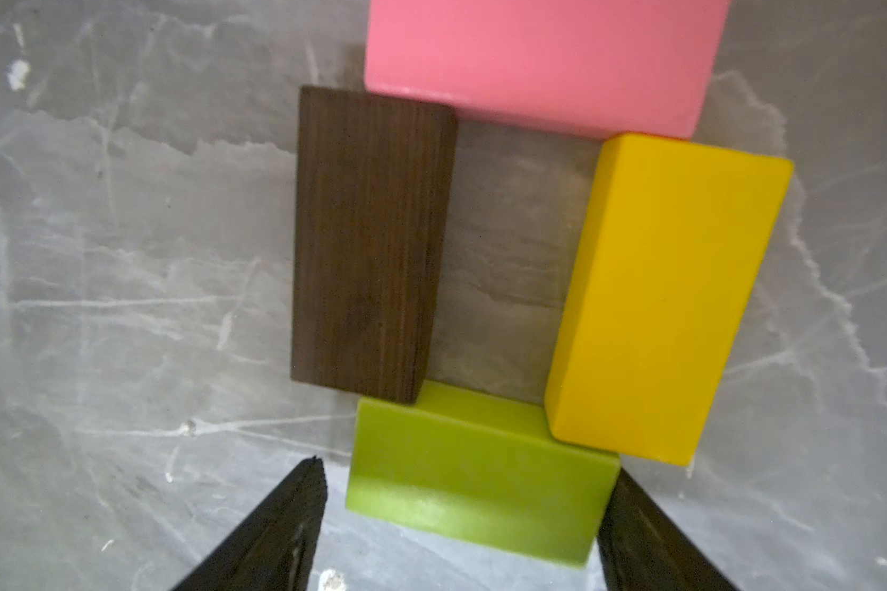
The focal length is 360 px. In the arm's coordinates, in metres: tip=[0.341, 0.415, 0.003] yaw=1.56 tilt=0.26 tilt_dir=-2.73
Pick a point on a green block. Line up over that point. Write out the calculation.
Green block: at (475, 484)
Spot straight below the gripper: (452, 478)
Offset right in the picture ≈ 0.007 m
Offset up in the picture ≈ 0.012 m
Picture right, in the arm's axes = (cos(yaw), sin(yaw)) = (cos(1.56), sin(1.56)) = (0.011, 1.000)
Picture up, in the arm's axes = (-sin(yaw), cos(yaw)) = (-1.000, 0.011)
Move = offset right × picture right + offset up × picture up = 0.007 × (0.011, 1.000) + 0.012 × (-1.000, 0.011) = (-0.012, 0.007) m
New position = tip + move = (0.341, 0.415) + (-0.012, 0.007) = (0.329, 0.422) m
Distance to move = √((-0.012)² + 0.007²) = 0.014 m
Lined up already (within 0.02 m)? 0.014 < 0.02, so yes
